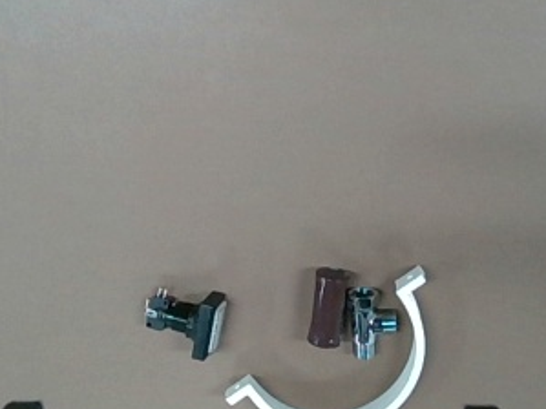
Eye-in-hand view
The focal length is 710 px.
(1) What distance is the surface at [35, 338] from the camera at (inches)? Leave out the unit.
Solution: 24.7
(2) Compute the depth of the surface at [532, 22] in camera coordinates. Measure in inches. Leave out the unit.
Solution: 21.2
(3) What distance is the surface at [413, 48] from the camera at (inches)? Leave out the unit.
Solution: 21.6
